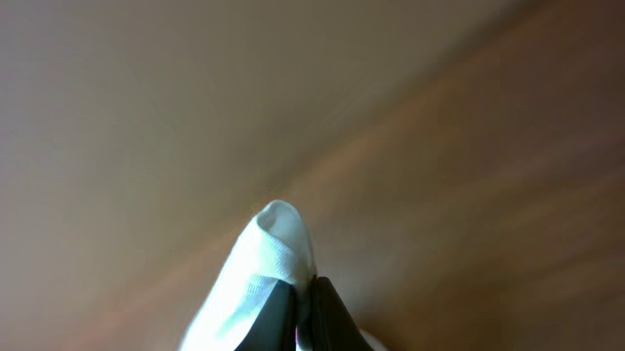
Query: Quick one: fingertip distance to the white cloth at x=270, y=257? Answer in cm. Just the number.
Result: 1.5
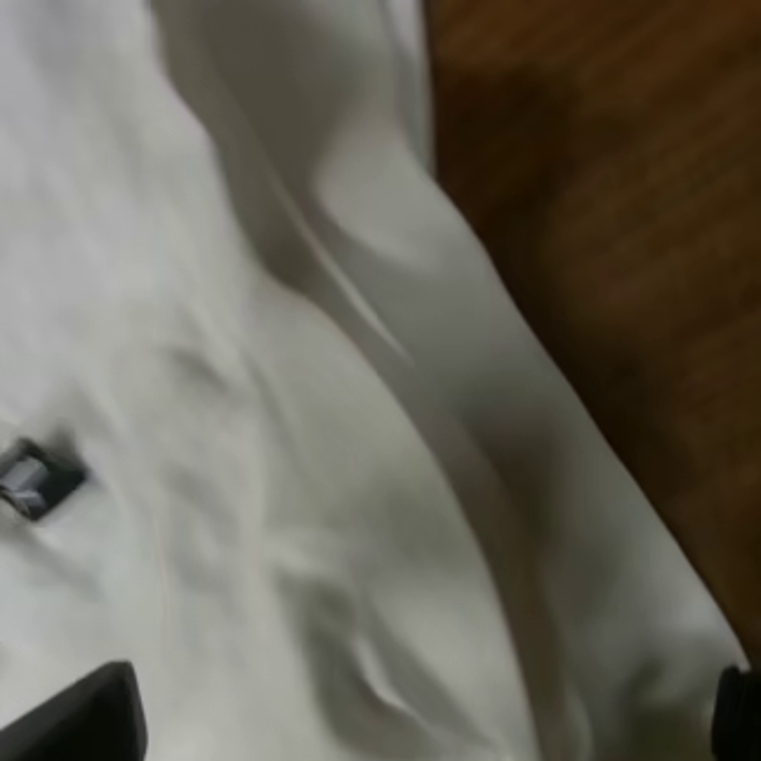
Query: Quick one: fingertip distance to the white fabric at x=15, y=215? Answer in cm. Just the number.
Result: 11.5
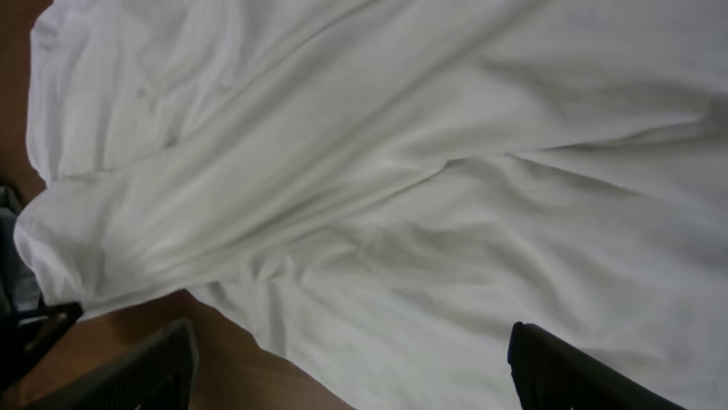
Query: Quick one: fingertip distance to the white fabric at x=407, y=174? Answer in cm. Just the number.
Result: 13.3
